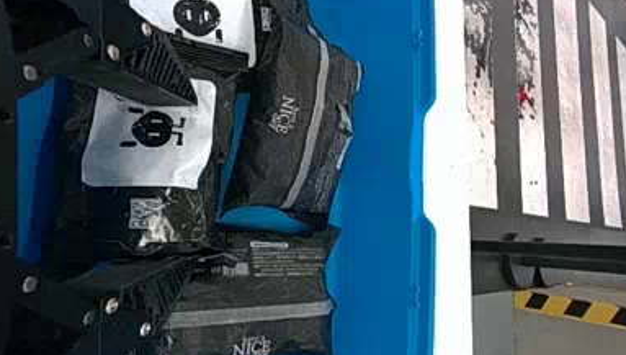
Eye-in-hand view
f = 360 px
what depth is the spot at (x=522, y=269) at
roughly 79.9 in

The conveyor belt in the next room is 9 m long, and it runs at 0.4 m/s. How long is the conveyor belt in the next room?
The conveyor belt in the next room is 9 m long.

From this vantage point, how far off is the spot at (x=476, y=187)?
roughly 73.8 in

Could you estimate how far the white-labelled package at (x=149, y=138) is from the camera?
roughly 6.4 in

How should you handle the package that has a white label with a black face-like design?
Grip it gently but firmly around its sides, so the soft plastic wrapping doesn't tear or slip.

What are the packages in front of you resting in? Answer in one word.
Bin

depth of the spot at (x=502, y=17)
roughly 89.7 in

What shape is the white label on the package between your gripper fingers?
Roughly square

